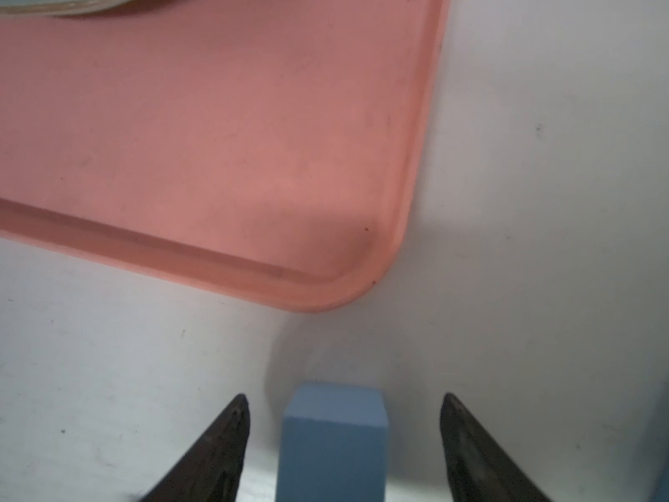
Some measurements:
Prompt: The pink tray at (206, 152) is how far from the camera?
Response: It's about 0.118 m away.

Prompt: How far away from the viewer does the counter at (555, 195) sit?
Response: Maybe 0.106 m.

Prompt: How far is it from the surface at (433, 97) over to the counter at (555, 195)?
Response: That's roughly 0.060 m.

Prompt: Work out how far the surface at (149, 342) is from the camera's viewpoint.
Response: 0.115 m, roughly.

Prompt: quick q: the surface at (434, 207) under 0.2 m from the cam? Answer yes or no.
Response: Yes.

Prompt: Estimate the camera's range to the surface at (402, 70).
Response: It's about 0.114 m away.

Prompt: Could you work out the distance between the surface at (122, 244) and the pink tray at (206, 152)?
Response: Around 0.047 m, point to point.

